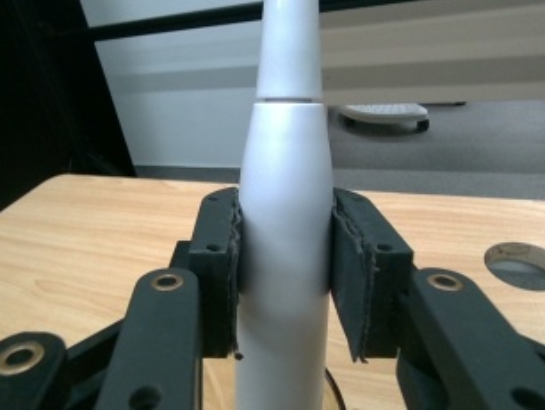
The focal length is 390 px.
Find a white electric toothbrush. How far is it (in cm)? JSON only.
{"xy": [287, 175], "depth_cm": 9.0}
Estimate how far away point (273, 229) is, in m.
0.090
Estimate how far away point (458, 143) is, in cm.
152.3
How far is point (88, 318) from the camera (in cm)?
30.4
